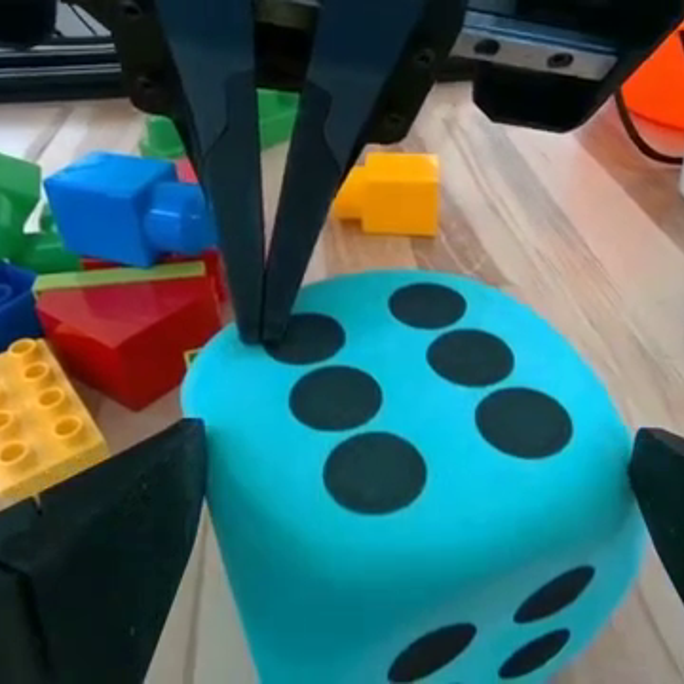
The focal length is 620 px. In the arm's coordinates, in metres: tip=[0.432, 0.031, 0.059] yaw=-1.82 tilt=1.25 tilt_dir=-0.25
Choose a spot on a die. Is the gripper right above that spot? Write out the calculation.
Die: pixel (430, 523)
Going straight down, the gripper lands at: (425, 449)
Gap right in the picture: about 0.000 m
Gap up in the picture: about -0.016 m
Picture right, in the arm's axes = (cos(yaw), sin(yaw)) = (cos(-1.82), sin(-1.82)) = (-0.247, -0.969)
Picture up, in the arm's axes = (-sin(yaw), cos(yaw)) = (0.969, -0.247)
Move = gap right * picture right + gap up * picture up = 0.000 * (-0.247, -0.969) + (-0.016) * (0.969, -0.247) = (-0.016, 0.004) m
Goal = tip + move = (0.432, 0.031) + (-0.016, 0.004) = (0.416, 0.035) m
Distance to move = sqrt((-0.016)^2 + 0.004^2) = 0.016 m
Lined up (within 0.02 m)? 0.016 < 0.02, so yes
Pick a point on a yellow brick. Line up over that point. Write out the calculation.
Yellow brick: pixel (42, 443)
Going straight down, the gripper lands at: (425, 449)
Gap right in the picture: about -0.110 m
Gap up in the picture: about 0.054 m
Picture right, in the arm's axes = (cos(yaw), sin(yaw)) = (cos(-1.82), sin(-1.82)) = (-0.247, -0.969)
Picture up, in the arm's axes = (-sin(yaw), cos(yaw)) = (0.969, -0.247)
Move = gap right * picture right + gap up * picture up = -0.110 * (-0.247, -0.969) + 0.054 * (0.969, -0.247) = (0.079, 0.093) m
Goal = tip + move = (0.432, 0.031) + (0.079, 0.093) = (0.511, 0.124) m
Distance to move = sqrt(0.079^2 + 0.093^2) = 0.122 m
Lined up before the move (within 0.02 m)? 0.122 >= 0.02, so no
